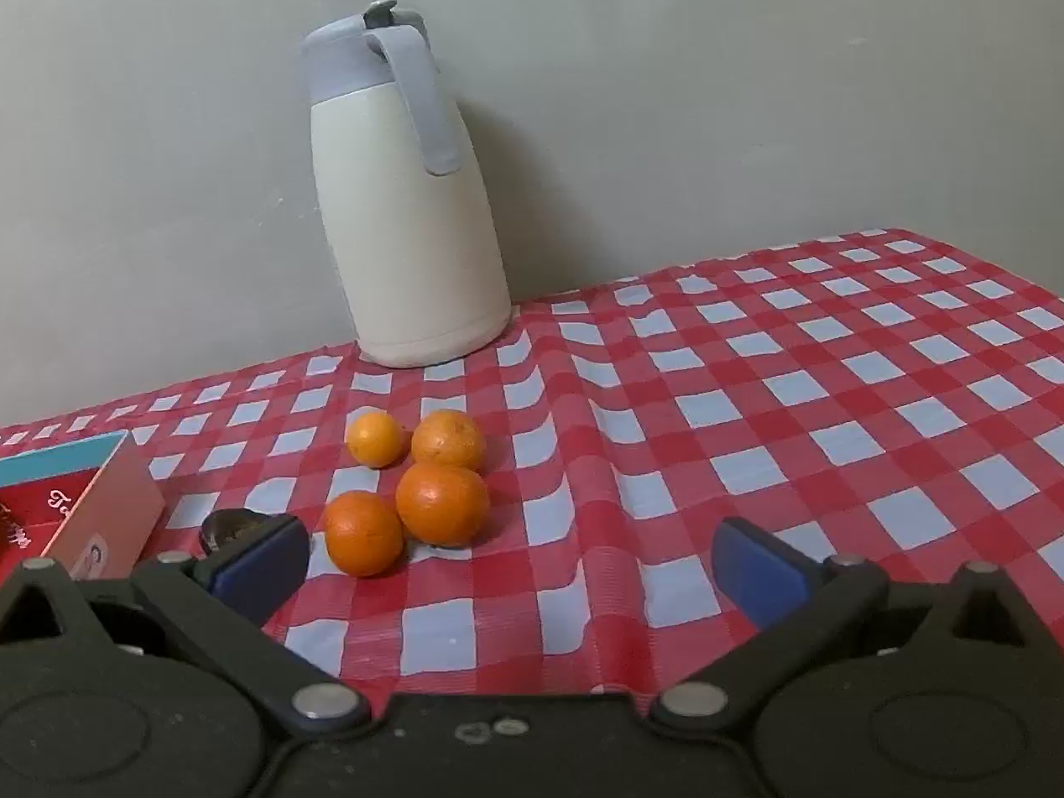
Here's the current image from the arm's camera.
Side to side, the width of the cream jug seen at (405,200) is about 123 millimeters.
The estimated depth of the cream jug seen at (405,200) from the camera is 418 millimeters.
